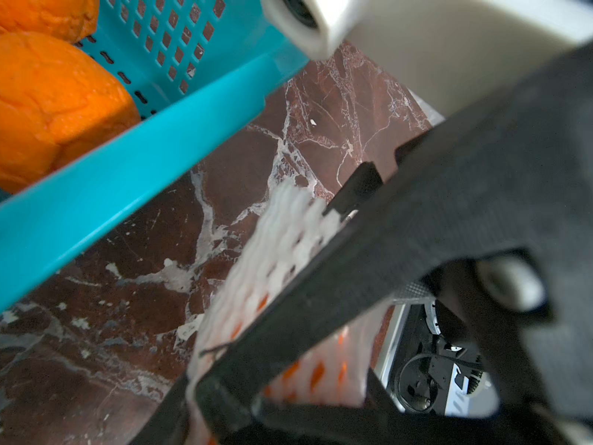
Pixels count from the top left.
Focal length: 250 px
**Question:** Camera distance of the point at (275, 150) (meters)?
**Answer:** 0.221 meters.

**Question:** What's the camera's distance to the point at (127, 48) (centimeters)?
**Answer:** 15.9 centimeters.

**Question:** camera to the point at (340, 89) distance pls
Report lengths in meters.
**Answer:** 0.293 meters.

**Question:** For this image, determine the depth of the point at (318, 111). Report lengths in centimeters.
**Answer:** 26.4 centimeters.

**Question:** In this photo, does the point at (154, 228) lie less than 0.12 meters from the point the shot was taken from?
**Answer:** No.

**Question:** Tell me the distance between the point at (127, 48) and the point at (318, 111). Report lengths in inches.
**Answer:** 6.8 inches.

